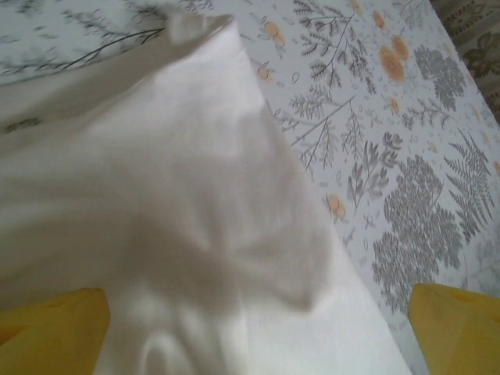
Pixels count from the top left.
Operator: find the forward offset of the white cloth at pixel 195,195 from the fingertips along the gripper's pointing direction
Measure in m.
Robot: about 0.055 m
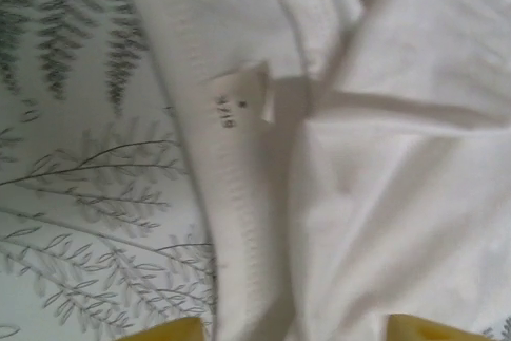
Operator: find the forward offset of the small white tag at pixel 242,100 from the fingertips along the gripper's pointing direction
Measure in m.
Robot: about 0.086 m
